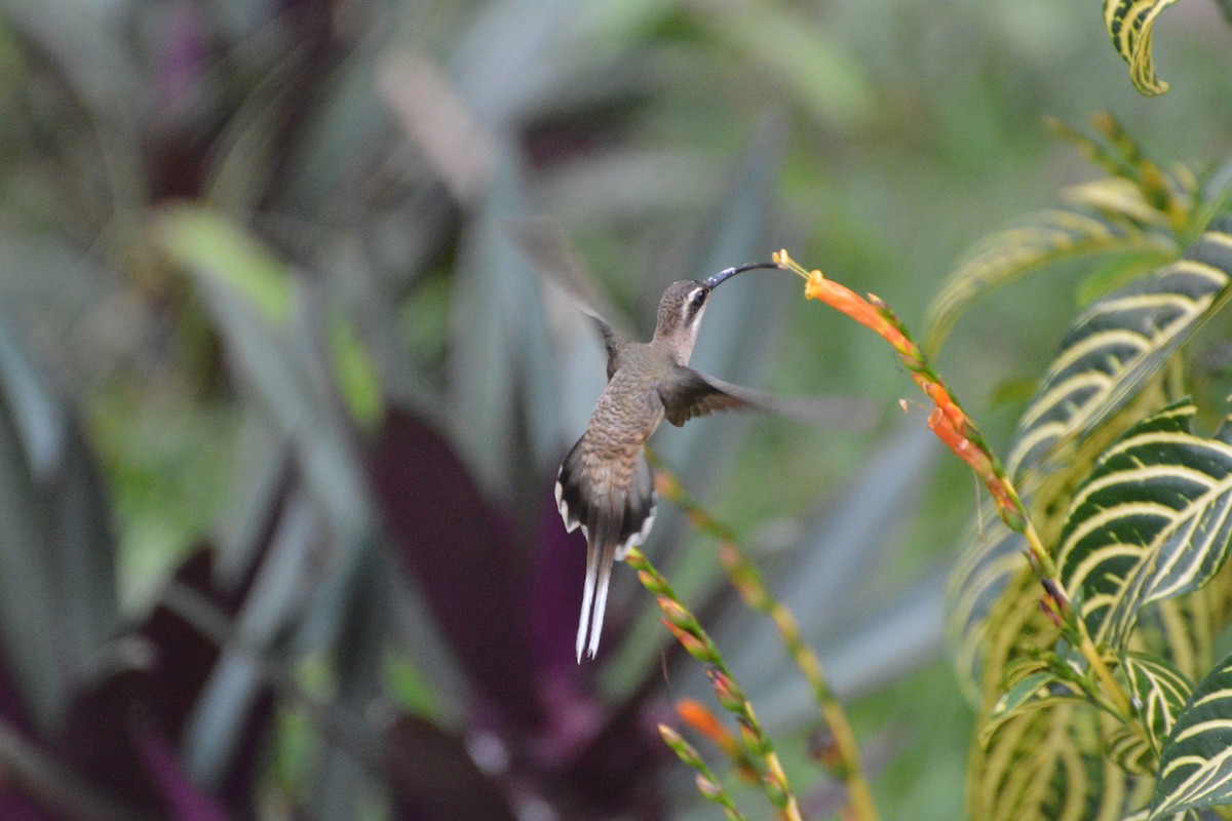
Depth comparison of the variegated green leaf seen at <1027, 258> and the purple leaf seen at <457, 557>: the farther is the purple leaf.
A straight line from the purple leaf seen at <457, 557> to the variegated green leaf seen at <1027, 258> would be 426 millimeters long.
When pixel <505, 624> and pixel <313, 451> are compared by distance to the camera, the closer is pixel <505, 624>.
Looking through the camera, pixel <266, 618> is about 1239 millimeters away.
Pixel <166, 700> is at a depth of 1184 millimeters.
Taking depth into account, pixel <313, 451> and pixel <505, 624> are 245 millimeters apart.
